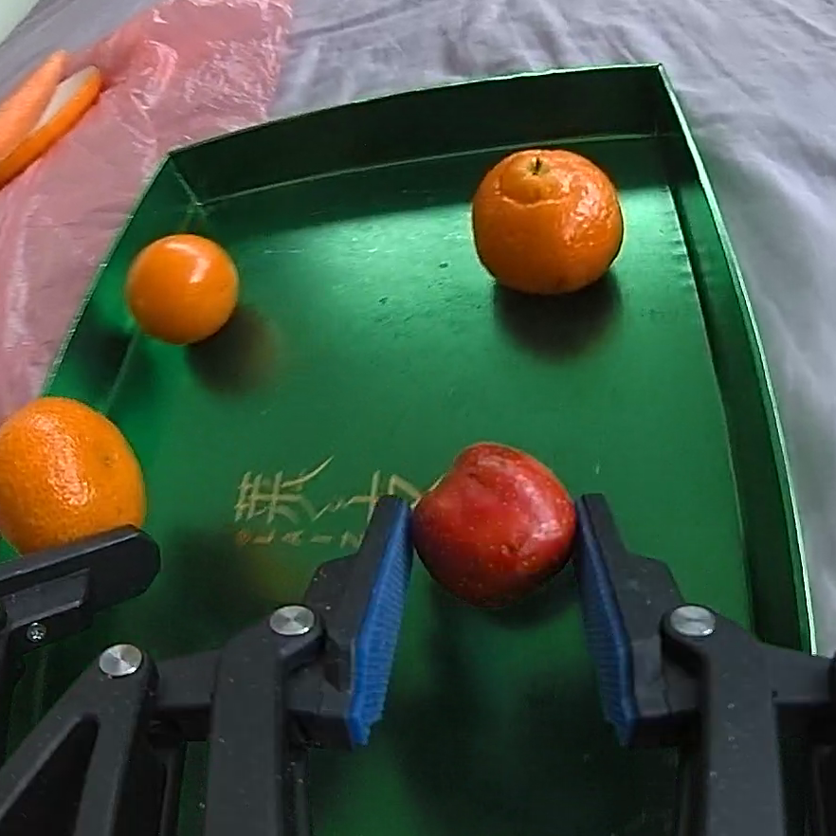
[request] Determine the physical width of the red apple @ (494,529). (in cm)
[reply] The red apple @ (494,529) is roughly 2.9 centimetres across.
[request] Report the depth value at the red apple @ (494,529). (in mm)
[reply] The camera sees the red apple @ (494,529) at a depth of 105 millimetres.
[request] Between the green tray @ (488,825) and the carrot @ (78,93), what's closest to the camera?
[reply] Comparing the green tray @ (488,825) with the carrot @ (78,93), the nearer to the camera is the green tray.
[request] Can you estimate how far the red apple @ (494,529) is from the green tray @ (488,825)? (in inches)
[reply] Measured point to point, the green tray @ (488,825) and the red apple @ (494,529) are 2.9 inches apart.
